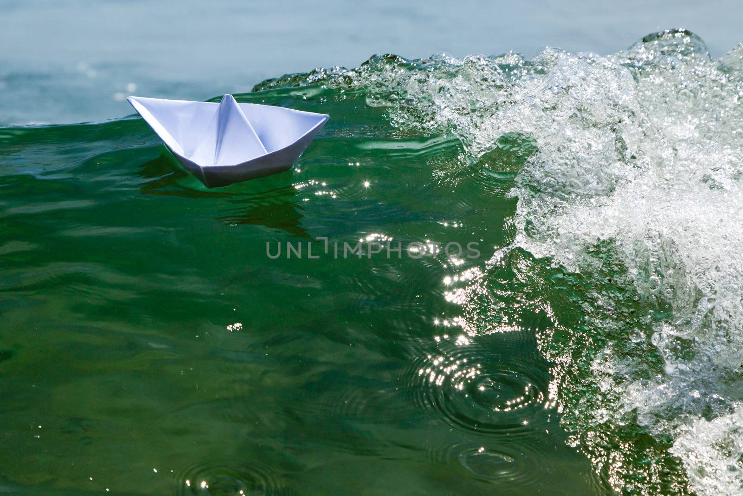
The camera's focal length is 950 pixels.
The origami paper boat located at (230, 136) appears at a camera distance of 96.9 centimeters.
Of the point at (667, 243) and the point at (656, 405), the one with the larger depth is the point at (667, 243).
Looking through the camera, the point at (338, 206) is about 95.1 centimeters away.
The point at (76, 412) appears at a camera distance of 69.8 centimeters.
